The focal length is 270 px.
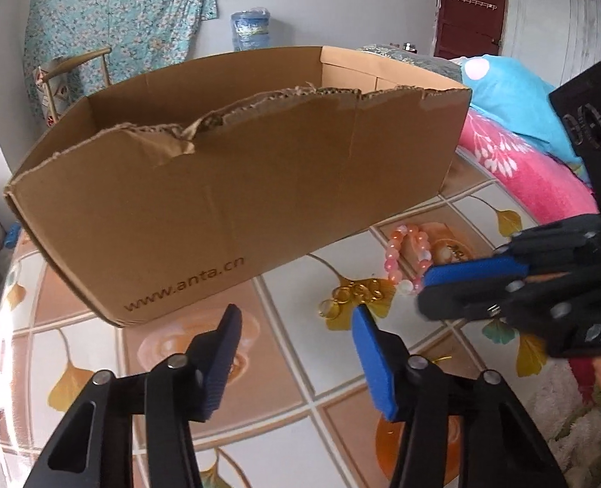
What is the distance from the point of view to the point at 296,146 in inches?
4.47

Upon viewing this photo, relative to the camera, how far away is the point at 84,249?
0.086 m

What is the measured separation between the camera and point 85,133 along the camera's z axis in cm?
16.5

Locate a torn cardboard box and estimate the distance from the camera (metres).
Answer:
(242,199), 0.119 metres

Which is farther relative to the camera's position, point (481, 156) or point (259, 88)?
point (481, 156)

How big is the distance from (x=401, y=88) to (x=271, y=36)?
1910 mm

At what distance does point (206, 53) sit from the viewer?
1359 mm

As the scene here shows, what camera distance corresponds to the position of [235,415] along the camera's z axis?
0.353 feet

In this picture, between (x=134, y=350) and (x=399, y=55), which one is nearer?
(x=134, y=350)

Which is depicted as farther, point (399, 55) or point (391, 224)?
point (399, 55)

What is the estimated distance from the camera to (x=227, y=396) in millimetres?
114

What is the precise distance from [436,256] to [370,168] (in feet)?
0.285

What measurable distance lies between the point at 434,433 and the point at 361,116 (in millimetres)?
132

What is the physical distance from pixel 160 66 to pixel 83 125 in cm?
168.4

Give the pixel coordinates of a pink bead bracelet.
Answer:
(405, 255)

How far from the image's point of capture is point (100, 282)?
0.102 metres

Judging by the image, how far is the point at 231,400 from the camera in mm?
113

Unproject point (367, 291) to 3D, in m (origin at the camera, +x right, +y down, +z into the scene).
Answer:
(0.042, 0.030, 0.161)

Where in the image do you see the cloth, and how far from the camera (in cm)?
(293, 388), 11.9 cm

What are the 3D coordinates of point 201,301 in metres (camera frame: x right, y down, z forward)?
(-0.061, 0.036, 0.152)
